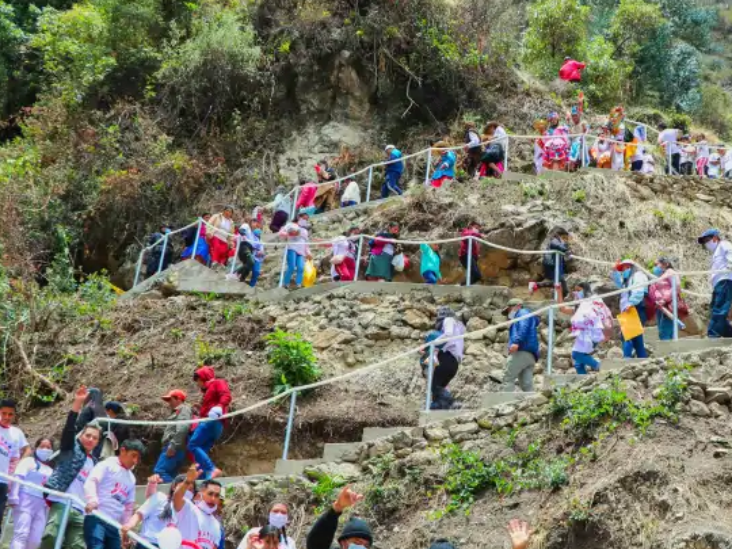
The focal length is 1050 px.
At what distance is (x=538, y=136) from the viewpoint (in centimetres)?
1976

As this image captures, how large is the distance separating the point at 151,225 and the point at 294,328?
701 cm

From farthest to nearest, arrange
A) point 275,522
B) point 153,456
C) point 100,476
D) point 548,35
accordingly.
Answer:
1. point 548,35
2. point 153,456
3. point 100,476
4. point 275,522

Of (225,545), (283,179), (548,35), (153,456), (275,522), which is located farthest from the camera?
(548,35)

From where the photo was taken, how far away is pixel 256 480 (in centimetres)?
1170

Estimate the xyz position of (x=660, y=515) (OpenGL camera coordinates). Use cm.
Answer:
(253, -208, -882)

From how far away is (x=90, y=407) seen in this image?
37.5 ft

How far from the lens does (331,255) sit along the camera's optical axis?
17.6 meters

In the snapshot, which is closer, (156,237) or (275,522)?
(275,522)

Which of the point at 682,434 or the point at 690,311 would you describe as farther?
the point at 690,311

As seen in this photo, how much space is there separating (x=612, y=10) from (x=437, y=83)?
579 inches

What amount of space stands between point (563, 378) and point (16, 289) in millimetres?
10520

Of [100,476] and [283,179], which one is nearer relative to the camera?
[100,476]

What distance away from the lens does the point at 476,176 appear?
18.9 m

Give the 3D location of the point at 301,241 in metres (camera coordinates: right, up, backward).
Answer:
(-1.01, 0.51, -16.75)

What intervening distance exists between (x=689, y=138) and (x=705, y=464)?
632 inches

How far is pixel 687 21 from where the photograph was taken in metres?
34.5

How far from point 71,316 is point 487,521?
9.58 m

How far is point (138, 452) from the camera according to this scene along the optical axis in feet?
30.7

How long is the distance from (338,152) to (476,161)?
12.8 ft

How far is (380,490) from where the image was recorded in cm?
1115

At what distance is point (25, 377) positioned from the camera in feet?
53.0

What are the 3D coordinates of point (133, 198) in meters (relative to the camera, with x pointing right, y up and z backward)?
(-4.68, 1.53, -21.74)
